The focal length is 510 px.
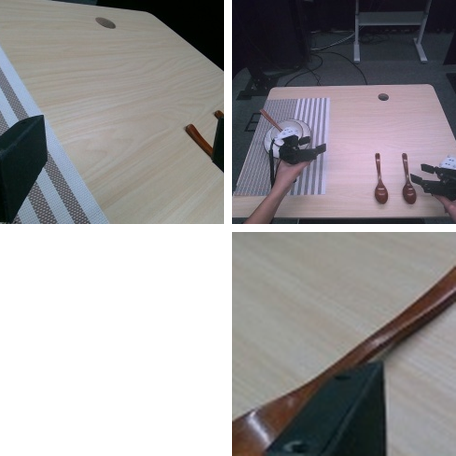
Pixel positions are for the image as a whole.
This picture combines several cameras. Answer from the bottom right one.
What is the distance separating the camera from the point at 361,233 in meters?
0.293

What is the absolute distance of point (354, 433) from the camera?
83 millimetres

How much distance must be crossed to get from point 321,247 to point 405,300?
7.8cm

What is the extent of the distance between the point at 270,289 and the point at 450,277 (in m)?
0.102

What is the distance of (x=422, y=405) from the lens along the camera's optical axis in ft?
0.647

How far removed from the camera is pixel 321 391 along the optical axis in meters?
0.092

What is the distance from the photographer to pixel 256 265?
31.1cm

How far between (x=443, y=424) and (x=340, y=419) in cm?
11.4

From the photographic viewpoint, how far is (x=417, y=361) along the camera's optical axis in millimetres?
213

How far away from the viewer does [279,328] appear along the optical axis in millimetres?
264

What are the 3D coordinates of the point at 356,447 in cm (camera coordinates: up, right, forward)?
(-1.7, 0.2, 8.4)

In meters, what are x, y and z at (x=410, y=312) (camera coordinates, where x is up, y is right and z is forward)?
(0.014, 0.029, 0.226)

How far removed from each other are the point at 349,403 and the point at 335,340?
15.6cm

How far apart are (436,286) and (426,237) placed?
0.045 meters

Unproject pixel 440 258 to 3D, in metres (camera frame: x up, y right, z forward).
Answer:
(0.043, 0.048, 0.251)

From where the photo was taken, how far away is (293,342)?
0.828 ft

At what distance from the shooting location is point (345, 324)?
247 millimetres
